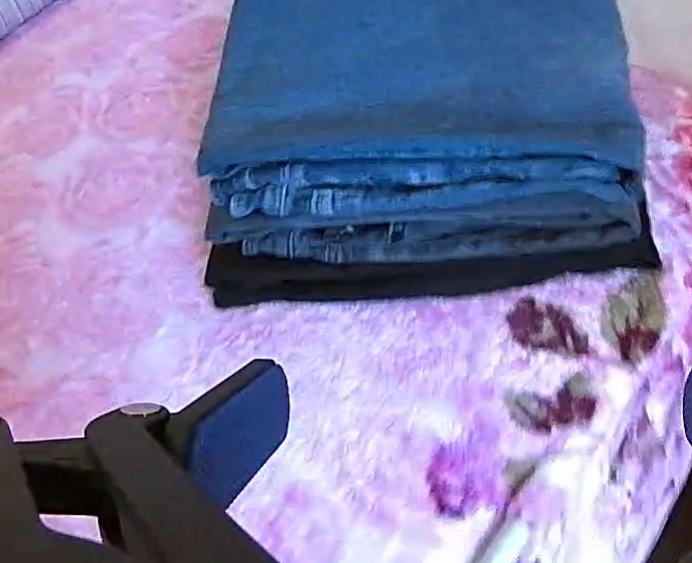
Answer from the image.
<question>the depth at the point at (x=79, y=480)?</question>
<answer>91 mm</answer>
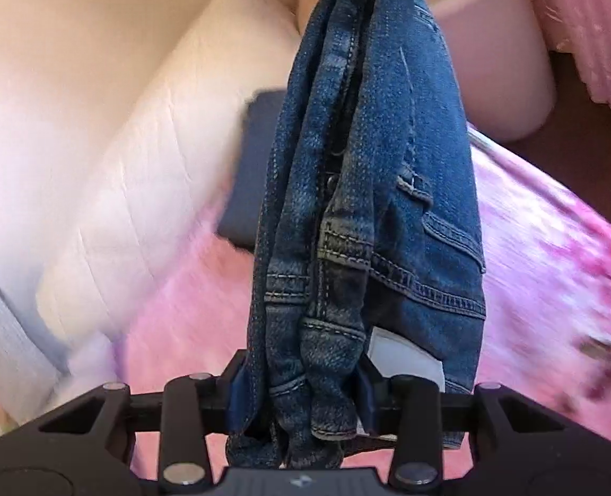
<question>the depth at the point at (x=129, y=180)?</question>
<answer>846 mm</answer>
